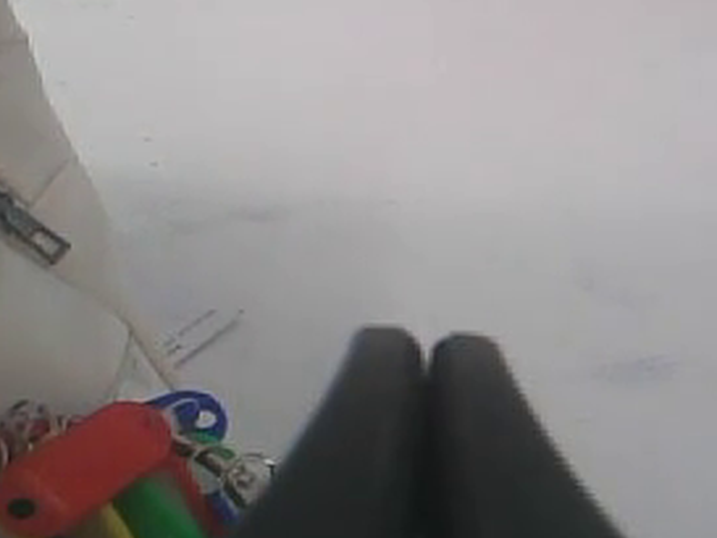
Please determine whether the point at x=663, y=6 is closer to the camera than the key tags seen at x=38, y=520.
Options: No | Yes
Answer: No
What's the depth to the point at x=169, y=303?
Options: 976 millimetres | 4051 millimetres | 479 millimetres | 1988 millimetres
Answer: 479 millimetres
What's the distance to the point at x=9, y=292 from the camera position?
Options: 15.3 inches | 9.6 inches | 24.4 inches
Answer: 15.3 inches
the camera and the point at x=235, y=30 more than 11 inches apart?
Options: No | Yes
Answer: Yes
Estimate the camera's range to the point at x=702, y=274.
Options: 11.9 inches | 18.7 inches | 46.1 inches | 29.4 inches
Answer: 18.7 inches
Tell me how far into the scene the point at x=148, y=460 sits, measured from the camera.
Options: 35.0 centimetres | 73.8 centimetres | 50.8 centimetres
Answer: 35.0 centimetres
